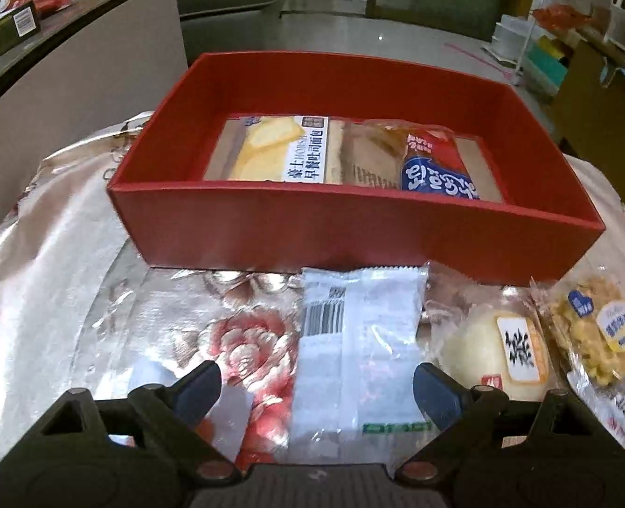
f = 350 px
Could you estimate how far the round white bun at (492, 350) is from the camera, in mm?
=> 139 millimetres.
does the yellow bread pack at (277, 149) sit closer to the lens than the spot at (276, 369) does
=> No.
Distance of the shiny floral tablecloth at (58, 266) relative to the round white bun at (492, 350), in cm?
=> 27.9 centimetres.
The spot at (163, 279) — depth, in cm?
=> 20.3 centimetres.
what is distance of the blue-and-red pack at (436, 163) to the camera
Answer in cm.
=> 24.3 centimetres.
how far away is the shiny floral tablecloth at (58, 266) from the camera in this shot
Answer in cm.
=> 20.6 centimetres.
